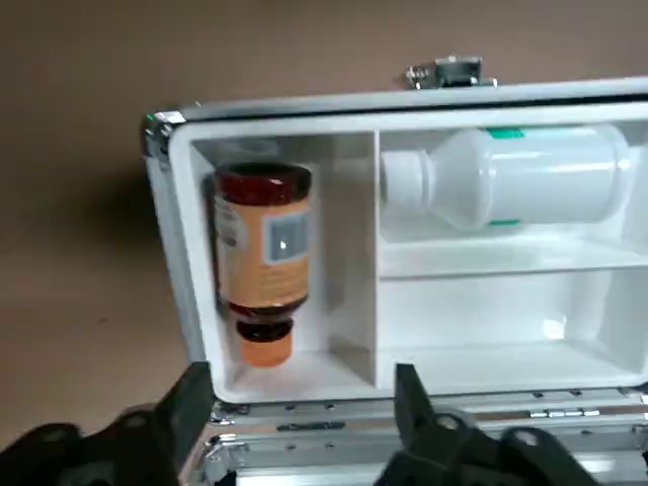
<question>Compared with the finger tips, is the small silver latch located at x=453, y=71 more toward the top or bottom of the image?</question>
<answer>top</answer>
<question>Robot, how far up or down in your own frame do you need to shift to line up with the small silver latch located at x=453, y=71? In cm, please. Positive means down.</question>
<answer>-11.8</answer>
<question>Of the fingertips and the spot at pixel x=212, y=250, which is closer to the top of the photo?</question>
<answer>the spot at pixel x=212, y=250</answer>
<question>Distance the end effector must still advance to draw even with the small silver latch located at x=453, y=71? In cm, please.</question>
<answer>0.8</answer>
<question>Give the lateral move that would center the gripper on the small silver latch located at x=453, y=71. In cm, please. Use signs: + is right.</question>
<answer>+5.6</answer>
